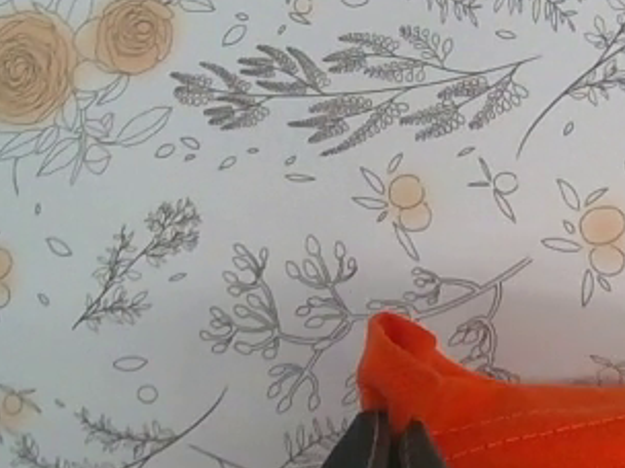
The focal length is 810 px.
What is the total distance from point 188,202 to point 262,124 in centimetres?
3.3

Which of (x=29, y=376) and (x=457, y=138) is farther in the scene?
(x=29, y=376)

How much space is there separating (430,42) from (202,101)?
0.073 meters

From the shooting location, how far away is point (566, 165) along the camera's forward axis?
0.749ft

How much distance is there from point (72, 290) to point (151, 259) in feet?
0.094

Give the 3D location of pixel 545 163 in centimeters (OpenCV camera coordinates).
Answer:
(6.7, -2.0, 23.0)

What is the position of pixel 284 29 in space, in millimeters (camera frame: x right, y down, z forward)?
(-8, -62, 259)

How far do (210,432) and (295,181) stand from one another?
8.1 cm

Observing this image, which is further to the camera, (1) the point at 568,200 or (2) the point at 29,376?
(2) the point at 29,376

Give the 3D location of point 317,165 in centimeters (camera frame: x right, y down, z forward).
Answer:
(0.2, -2.0, 24.9)

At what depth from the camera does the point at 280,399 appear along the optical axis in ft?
0.793

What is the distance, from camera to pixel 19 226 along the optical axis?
10.84 inches

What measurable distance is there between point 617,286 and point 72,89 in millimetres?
182

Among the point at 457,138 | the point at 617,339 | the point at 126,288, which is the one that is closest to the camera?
the point at 617,339

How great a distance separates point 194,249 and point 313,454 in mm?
74

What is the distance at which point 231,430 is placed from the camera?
9.64 inches

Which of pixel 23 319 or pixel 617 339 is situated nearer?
pixel 617 339

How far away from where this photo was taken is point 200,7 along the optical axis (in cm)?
26.8

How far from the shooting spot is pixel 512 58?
0.237 m

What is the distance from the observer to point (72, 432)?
0.260 meters

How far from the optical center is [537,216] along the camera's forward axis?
0.749 ft

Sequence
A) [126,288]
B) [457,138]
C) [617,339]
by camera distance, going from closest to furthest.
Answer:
[617,339] → [457,138] → [126,288]

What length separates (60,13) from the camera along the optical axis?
28.2 cm
